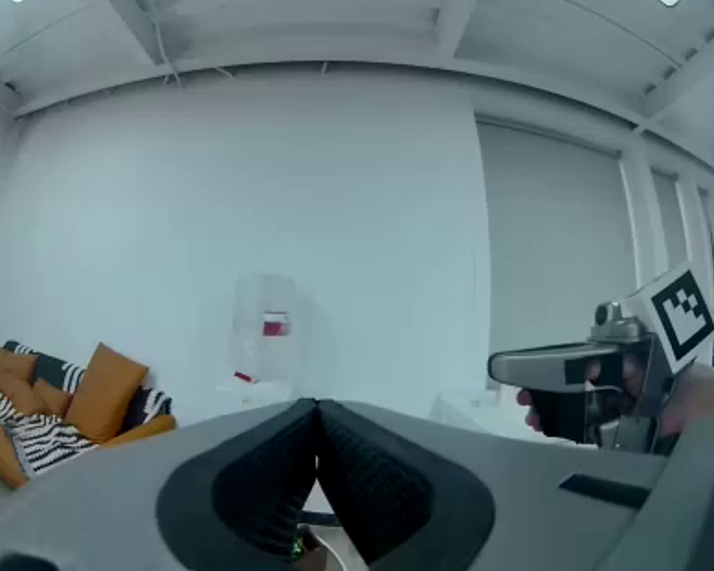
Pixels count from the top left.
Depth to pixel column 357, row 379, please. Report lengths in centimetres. 137.1 centimetres.
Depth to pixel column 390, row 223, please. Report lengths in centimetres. 145.6 centimetres.
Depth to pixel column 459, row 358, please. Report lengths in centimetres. 142.2 centimetres.
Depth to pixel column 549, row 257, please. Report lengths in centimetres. 165.7 centimetres.
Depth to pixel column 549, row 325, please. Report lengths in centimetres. 161.4 centimetres.
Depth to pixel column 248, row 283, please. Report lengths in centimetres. 110.5 centimetres.
